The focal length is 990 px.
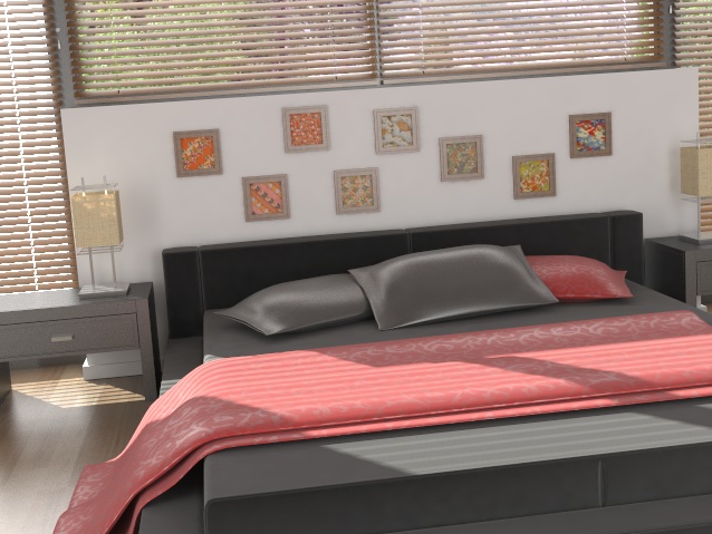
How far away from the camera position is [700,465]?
2366 millimetres

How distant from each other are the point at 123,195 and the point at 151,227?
7.3 inches

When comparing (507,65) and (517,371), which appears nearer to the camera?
(517,371)

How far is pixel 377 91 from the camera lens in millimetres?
4407

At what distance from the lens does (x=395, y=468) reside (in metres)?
2.32

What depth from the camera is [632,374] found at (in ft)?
9.09

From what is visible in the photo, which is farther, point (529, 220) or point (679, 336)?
point (529, 220)

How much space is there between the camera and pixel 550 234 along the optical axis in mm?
4436

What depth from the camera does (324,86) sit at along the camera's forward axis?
4.62 m

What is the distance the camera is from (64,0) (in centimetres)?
443

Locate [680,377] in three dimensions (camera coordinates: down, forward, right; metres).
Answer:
(0.30, 2.74, 0.89)

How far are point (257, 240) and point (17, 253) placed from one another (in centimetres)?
113

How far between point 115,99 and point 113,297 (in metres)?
1.00

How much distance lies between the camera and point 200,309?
14.0 ft

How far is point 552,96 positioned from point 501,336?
64.1 inches

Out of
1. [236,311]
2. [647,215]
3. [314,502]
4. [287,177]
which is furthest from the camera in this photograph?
[647,215]

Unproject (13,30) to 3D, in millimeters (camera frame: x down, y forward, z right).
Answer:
(-1076, 4447, -1555)

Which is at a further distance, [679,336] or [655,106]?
[655,106]

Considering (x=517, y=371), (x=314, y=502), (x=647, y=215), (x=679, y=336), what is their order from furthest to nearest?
(x=647, y=215) → (x=679, y=336) → (x=517, y=371) → (x=314, y=502)

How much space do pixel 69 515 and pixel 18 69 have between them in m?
2.35

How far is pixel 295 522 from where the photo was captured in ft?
7.33

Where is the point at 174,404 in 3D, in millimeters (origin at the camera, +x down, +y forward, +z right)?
(426, 3074, -564)

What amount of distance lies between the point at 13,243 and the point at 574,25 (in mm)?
2854
